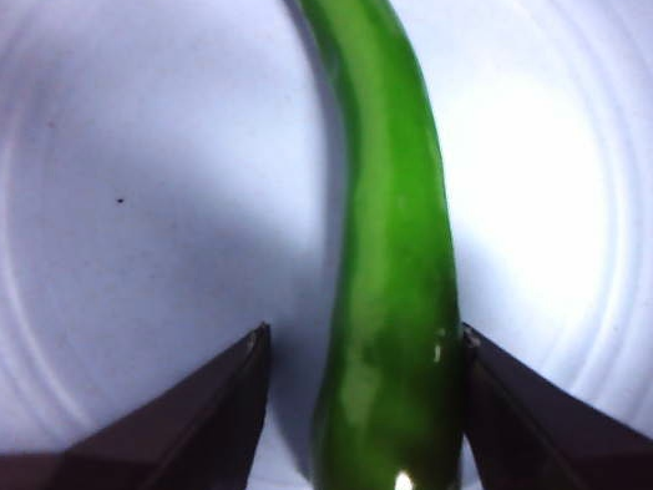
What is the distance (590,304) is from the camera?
152mm

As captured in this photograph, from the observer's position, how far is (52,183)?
137mm

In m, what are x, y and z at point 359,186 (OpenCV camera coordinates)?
(0.007, -0.013, 0.124)

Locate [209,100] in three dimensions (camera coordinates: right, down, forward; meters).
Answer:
(-0.029, -0.036, 0.142)

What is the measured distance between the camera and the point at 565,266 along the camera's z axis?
0.154 meters

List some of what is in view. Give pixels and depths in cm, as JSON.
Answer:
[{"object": "pepper", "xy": [393, 278], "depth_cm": 11.6}]

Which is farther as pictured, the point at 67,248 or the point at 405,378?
the point at 67,248

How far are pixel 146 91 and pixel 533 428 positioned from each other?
0.374 feet

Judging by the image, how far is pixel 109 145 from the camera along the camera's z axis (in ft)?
0.455

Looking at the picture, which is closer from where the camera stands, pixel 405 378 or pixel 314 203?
pixel 405 378

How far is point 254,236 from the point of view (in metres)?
0.141

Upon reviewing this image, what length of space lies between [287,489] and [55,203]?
8.6 centimetres

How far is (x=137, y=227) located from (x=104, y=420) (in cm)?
4.4

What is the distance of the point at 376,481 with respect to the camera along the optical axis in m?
0.109

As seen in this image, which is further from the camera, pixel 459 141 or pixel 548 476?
pixel 459 141

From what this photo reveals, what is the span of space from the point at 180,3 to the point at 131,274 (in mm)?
68

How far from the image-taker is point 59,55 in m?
0.138

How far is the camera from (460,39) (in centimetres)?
15.7
